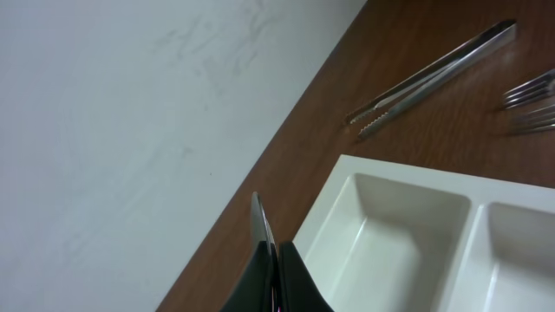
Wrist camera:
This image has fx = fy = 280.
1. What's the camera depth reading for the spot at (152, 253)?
Approximately 13.1 inches.
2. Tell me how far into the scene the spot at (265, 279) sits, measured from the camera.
Roughly 2.6 inches.
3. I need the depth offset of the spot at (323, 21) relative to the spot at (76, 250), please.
The gap is 9.2 inches.
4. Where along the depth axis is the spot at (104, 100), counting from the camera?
I'd say 11.1 inches.
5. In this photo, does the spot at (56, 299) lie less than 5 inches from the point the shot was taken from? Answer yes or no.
No
